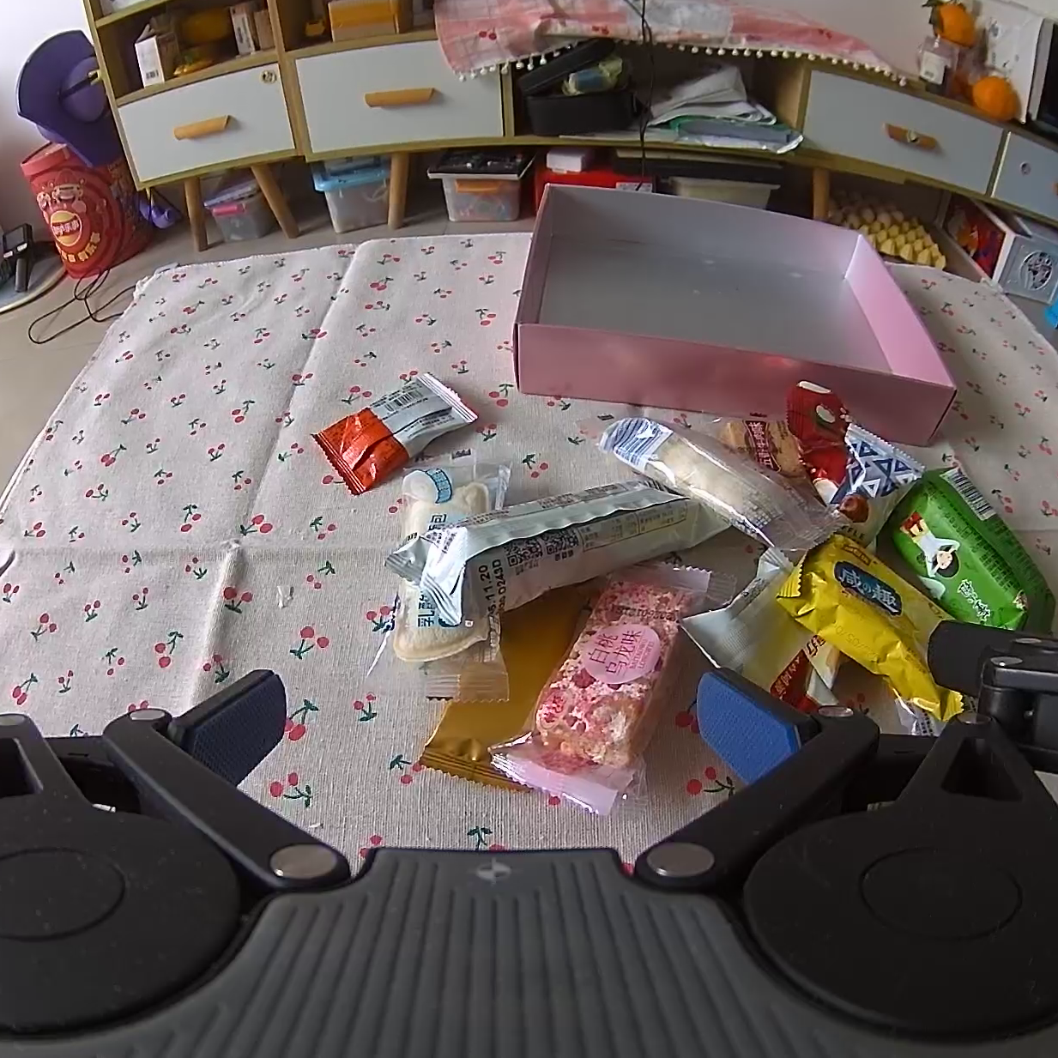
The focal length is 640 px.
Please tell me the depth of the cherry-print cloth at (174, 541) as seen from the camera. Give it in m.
In this image, the depth of the cherry-print cloth at (174, 541) is roughly 0.294 m.
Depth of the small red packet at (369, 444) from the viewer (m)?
The camera is separated from the small red packet at (369, 444) by 0.312 m.
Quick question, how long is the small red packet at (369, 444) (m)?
Judging from the image, the small red packet at (369, 444) is about 0.075 m long.
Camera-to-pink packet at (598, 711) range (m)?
From the viewpoint of this photo, the pink packet at (598, 711) is 0.196 m away.
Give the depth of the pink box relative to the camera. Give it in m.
The distance between the lens and the pink box is 0.399 m.
